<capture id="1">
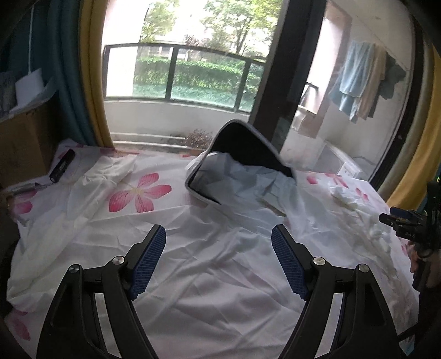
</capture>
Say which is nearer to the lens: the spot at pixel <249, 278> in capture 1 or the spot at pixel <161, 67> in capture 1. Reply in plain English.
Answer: Should be the spot at pixel <249, 278> in capture 1.
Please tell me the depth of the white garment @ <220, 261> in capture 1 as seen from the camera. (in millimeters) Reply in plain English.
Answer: About 182mm.
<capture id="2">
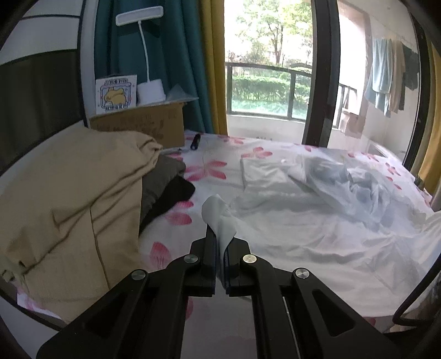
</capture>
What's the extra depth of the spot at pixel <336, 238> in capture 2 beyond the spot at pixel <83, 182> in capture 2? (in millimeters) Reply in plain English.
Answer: About 51mm.
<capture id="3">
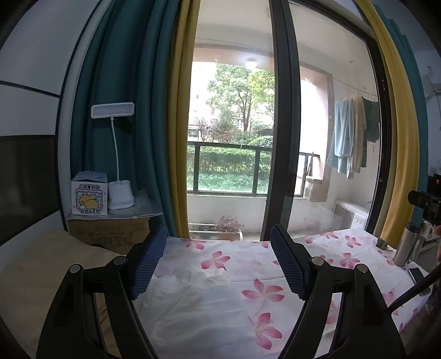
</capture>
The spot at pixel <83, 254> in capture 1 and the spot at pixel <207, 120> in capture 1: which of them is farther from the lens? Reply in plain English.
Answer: The spot at pixel <207, 120> in capture 1 is further.
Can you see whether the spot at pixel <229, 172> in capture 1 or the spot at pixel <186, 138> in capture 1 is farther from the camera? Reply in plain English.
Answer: The spot at pixel <186, 138> in capture 1, it's more distant.
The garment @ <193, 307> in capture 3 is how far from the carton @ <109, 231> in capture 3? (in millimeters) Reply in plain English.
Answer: About 317mm.
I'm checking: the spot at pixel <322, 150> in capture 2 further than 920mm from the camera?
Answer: No.
